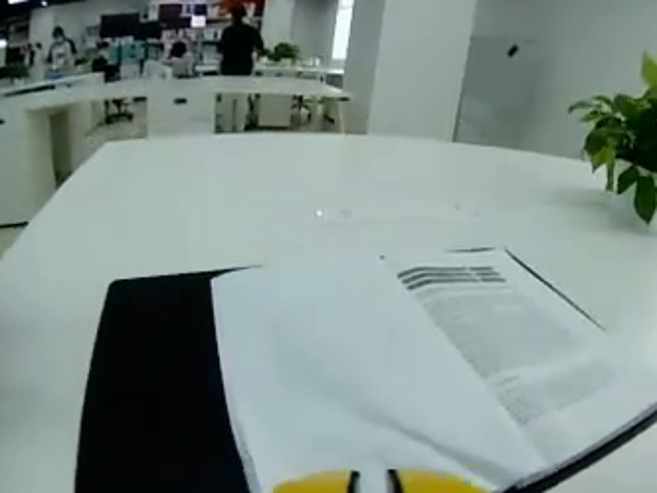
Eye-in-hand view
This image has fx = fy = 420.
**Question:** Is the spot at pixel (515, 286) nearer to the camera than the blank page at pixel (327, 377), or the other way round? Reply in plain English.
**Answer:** It's the blank page at pixel (327, 377).

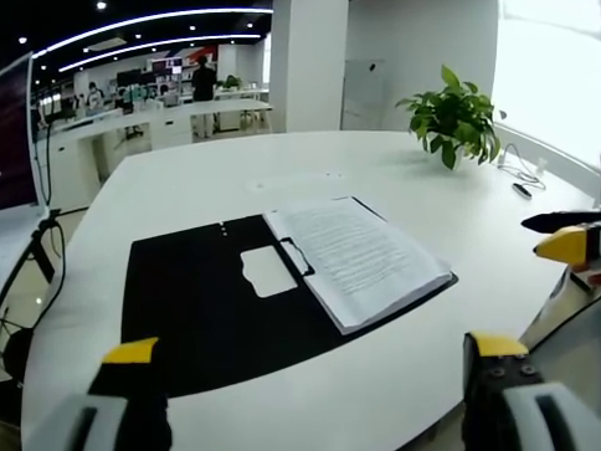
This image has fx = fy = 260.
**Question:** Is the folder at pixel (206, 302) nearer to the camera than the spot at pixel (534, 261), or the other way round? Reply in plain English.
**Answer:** It's the folder at pixel (206, 302).

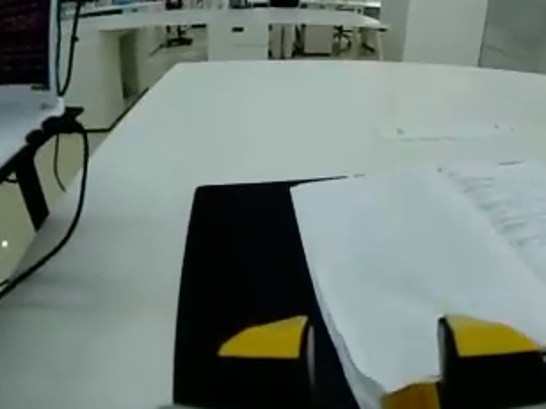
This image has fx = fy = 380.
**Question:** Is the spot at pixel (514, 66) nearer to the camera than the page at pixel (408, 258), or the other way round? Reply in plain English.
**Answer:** It's the page at pixel (408, 258).

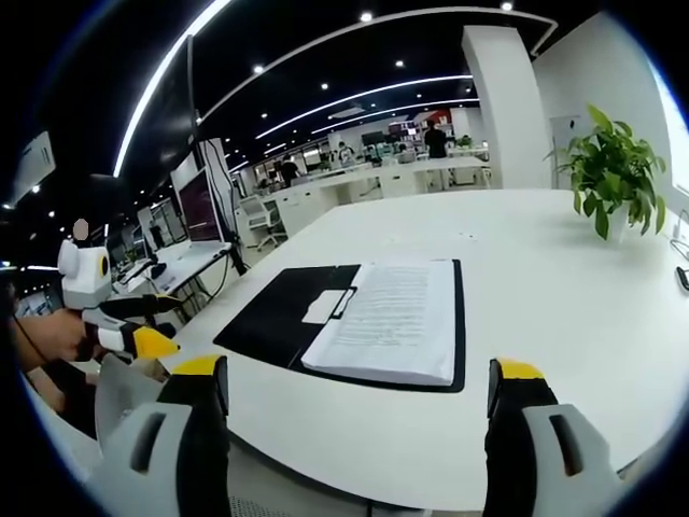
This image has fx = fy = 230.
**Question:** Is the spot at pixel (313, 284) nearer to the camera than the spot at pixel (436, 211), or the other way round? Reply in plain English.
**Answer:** It's the spot at pixel (313, 284).

